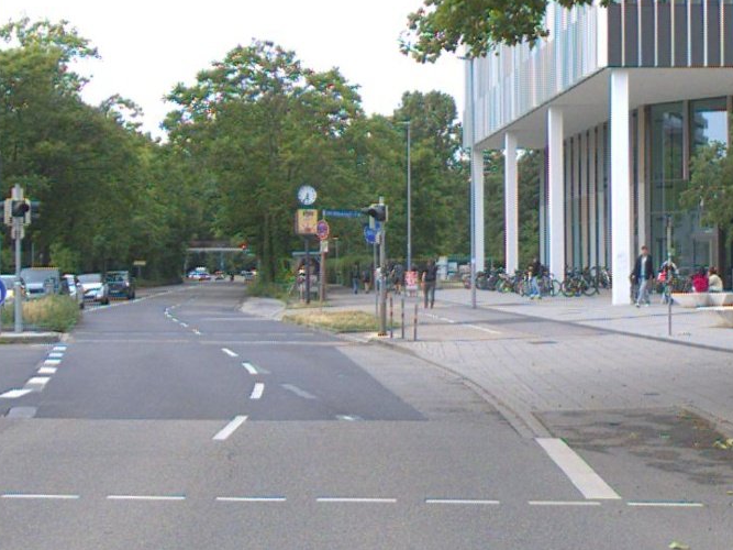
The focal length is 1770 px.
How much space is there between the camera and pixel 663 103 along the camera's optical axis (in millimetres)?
77469

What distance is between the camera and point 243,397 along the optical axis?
2219 cm

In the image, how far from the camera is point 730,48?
63.5 metres

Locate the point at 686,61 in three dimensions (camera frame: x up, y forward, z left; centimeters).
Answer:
(730, 6322, -1149)

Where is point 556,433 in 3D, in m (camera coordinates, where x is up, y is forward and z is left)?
(-1.46, 17.05, -1.83)

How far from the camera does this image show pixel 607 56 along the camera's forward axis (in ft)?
207

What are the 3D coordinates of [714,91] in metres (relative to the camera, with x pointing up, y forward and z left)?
(7.25, 73.01, -14.46)

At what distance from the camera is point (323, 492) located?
12.3 meters

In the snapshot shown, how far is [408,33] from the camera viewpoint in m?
19.9

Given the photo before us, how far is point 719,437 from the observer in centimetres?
1693

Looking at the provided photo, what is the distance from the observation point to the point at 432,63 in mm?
20116

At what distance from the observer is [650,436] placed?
55.3 ft
